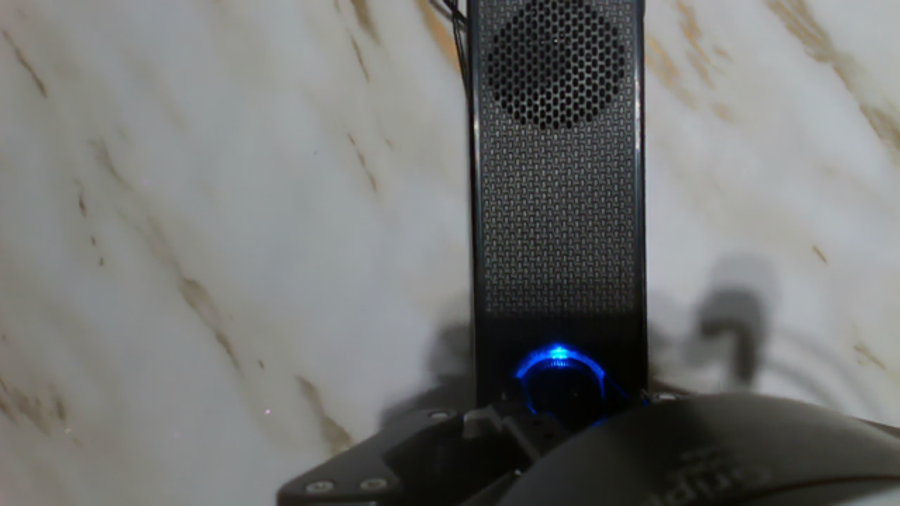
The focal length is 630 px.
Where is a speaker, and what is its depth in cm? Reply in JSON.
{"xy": [554, 49], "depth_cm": 21.7}
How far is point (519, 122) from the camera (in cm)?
22.0
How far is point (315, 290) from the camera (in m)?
0.286
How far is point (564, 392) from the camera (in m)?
0.217
